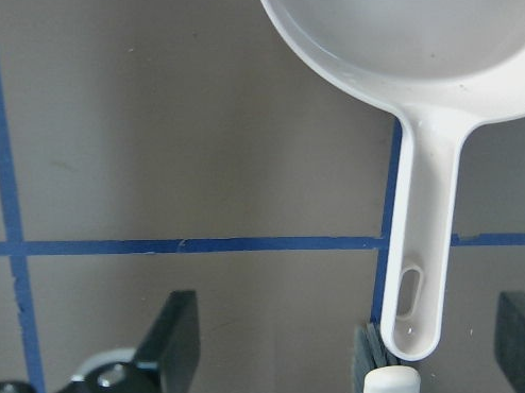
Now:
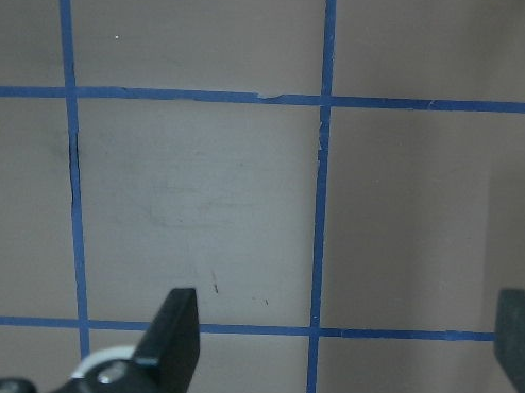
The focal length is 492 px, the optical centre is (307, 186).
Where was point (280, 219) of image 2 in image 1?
out of view
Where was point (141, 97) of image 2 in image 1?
out of view
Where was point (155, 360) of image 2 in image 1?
on the gripper
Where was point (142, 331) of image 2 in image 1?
out of view
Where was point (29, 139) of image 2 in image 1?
out of view
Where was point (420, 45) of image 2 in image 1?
[155, 167]
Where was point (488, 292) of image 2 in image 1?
out of view
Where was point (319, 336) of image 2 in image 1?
out of view
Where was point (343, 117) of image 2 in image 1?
[48, 268]
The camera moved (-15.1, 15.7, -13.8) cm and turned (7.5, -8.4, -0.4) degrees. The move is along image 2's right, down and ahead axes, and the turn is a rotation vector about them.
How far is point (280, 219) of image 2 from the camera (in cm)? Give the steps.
Match in image 1: out of view, so can't triangulate
Depth by eye ≈ 47.3 cm
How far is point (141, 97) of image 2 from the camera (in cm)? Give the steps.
Match in image 1: out of view, so can't triangulate
Depth by eye ≈ 45.1 cm
